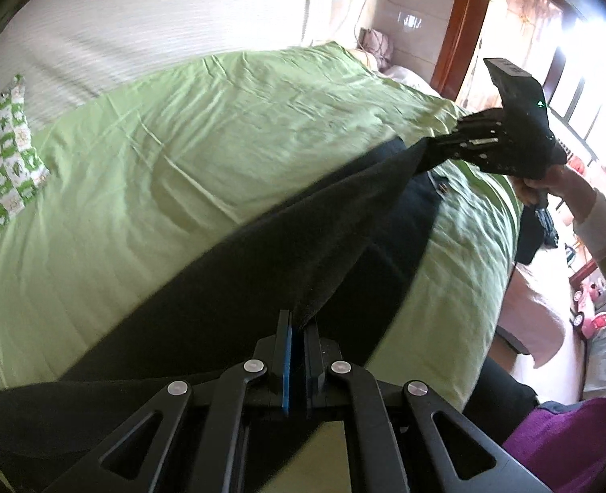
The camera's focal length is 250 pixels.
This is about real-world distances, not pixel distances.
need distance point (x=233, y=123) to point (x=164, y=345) about 30.8 cm
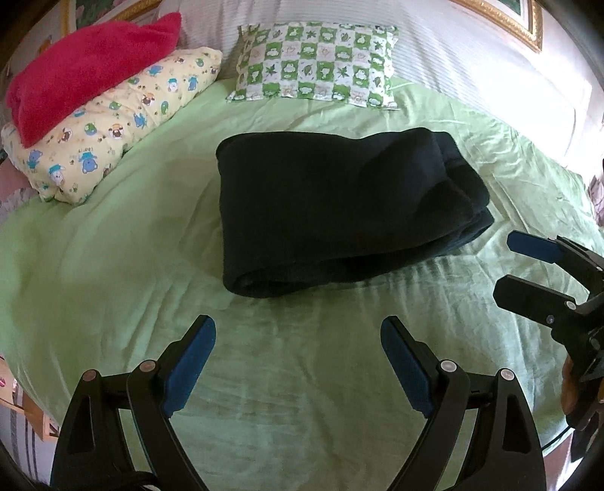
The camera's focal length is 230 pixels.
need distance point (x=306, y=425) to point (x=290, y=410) about 1.4 cm
